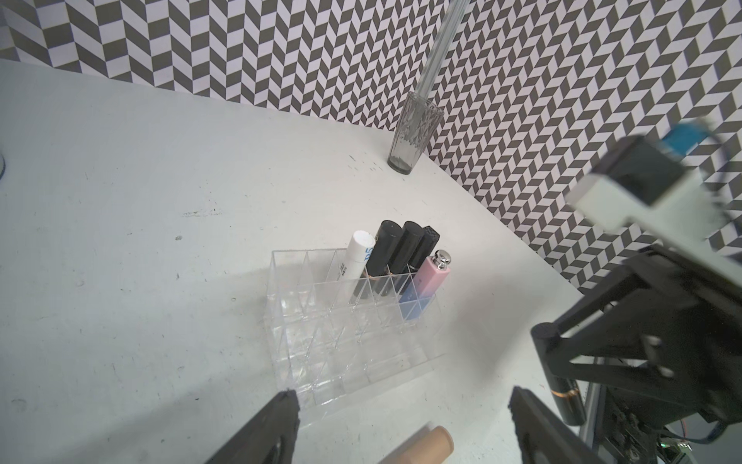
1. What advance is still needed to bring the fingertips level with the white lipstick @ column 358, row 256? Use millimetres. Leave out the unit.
128
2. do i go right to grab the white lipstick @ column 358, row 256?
no
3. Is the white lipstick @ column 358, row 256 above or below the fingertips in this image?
above
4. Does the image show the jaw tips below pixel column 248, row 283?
yes
